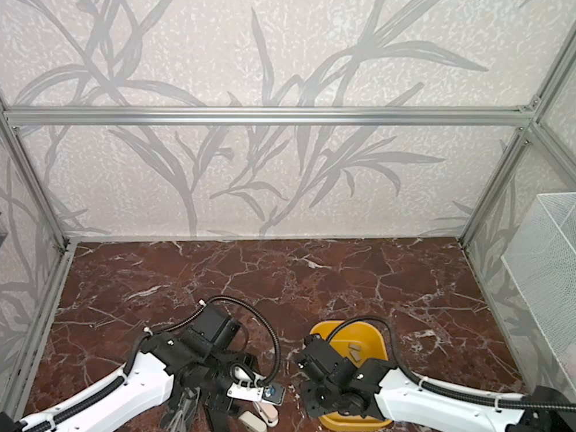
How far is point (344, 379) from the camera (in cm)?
68.0
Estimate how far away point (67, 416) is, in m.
0.464
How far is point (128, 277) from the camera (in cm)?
115.2
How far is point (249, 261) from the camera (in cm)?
119.1
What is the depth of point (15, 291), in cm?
105.4
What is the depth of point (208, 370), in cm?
63.2
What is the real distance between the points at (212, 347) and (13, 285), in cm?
66.7
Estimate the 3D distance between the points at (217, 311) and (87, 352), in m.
0.497
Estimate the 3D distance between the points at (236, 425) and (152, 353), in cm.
39.5
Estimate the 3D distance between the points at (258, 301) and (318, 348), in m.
0.428
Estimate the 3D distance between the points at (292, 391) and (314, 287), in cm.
30.6
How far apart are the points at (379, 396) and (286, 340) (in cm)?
44.4
